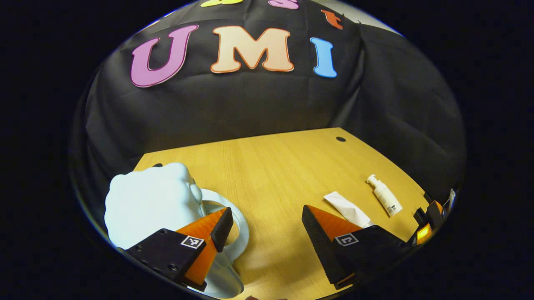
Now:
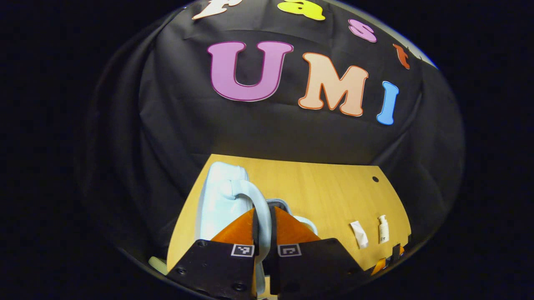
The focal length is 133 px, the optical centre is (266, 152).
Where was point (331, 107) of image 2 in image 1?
[251, 66]
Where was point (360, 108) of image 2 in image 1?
[289, 62]
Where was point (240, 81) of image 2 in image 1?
[152, 68]
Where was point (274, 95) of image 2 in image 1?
[184, 69]
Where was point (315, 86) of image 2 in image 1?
[227, 50]
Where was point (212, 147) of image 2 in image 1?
[144, 146]
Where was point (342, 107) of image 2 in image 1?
[265, 64]
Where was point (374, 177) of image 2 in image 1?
[338, 138]
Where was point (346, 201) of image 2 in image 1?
[308, 169]
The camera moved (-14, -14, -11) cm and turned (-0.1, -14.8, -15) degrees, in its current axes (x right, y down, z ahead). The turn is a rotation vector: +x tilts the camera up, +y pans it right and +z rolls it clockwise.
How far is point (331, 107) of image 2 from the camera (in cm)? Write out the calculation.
Match in image 1: (251, 66)
Lens distortion: too large to triangulate
Depth ~ 50.5 cm
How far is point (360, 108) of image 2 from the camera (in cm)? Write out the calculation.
Match in image 1: (289, 62)
Lens distortion: too large to triangulate
Depth ~ 49.0 cm
